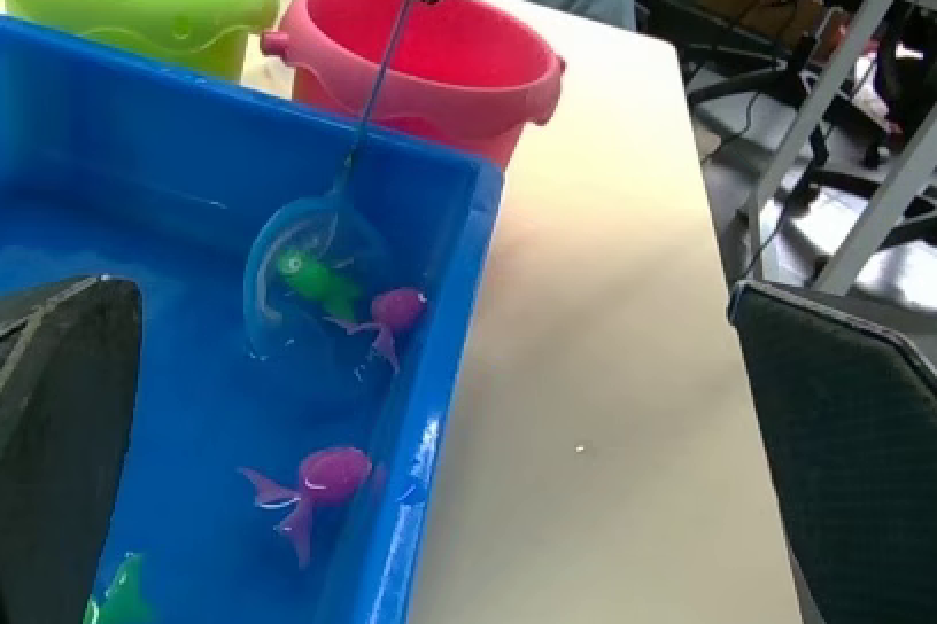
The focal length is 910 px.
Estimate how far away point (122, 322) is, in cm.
9.4
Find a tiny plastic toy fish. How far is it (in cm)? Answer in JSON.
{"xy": [122, 609], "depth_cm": 20.9}
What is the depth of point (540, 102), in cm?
33.4
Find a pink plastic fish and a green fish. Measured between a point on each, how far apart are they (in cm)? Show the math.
Pink plastic fish: at (331, 471), depth ≈ 24.9 cm
Green fish: at (311, 281), depth ≈ 30.8 cm
Offset across the image ≈ 5.9 cm
Depth offset = 30.8 − 24.9 = 5.9 cm
Straight-line distance = √(offset across the image² + depth offset²) = √(5.9² + 5.9²) = 8.3 cm
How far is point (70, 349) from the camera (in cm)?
7.5
